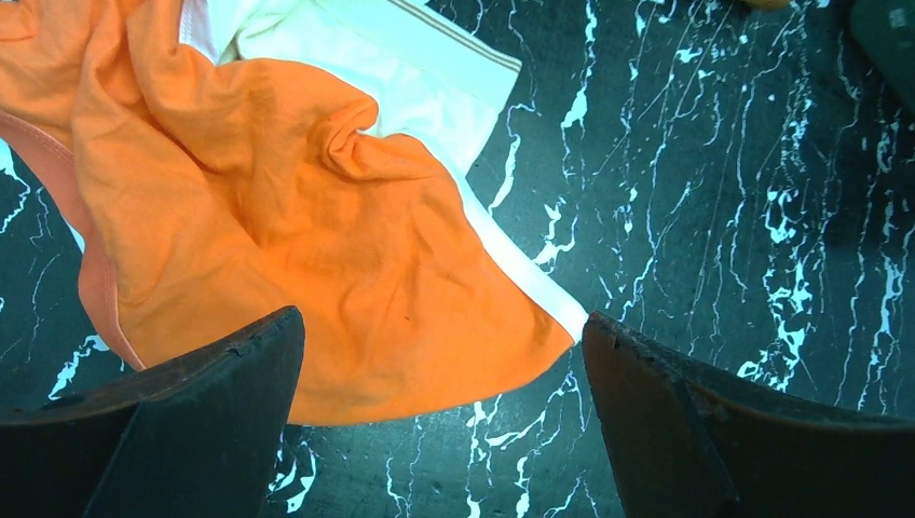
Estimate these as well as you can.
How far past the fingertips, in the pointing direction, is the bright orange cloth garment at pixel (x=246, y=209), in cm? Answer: It's 8.3 cm.
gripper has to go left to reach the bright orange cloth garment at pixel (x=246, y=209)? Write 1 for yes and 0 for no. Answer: 1
